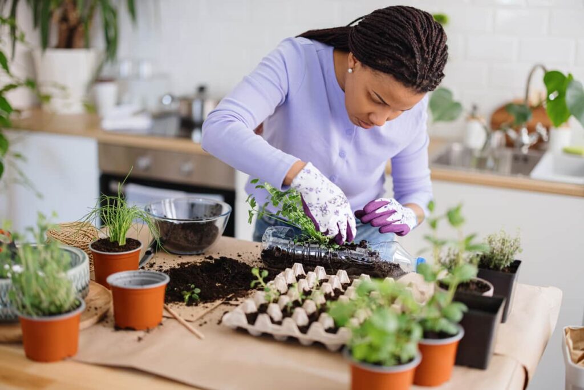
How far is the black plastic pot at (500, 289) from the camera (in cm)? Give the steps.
Edges: (517, 259), (502, 323)
Physical span ≈ 12.5 cm
Span in the image = √((517 - 502)² + (323 - 259)²) = 66 px
Focal length ≈ 630 px
Depth = focal length × physical span / span in the image = 630 × 12.5 / 66 = 119.3 cm
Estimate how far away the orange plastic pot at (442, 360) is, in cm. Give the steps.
Edges: (459, 326), (441, 385)
Physical span ≈ 9.7 cm
Span in the image = √((459 - 441)² + (385 - 326)²) = 62 px
Depth = focal length × physical span / span in the image = 630 × 9.7 / 62 = 98.6 cm
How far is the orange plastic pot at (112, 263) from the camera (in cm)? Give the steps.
Edges: (89, 247), (141, 247)
Physical span ≈ 10.8 cm
Span in the image = 141 - 89 = 52 px
Depth = focal length × physical span / span in the image = 630 × 10.8 / 52 = 130.8 cm
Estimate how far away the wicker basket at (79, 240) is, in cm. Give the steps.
Edges: (48, 230), (93, 267)
Physical span ≈ 13.3 cm
Span in the image = √((93 - 48)² + (267 - 230)²) = 58 px
Depth = focal length × physical span / span in the image = 630 × 13.3 / 58 = 144.5 cm
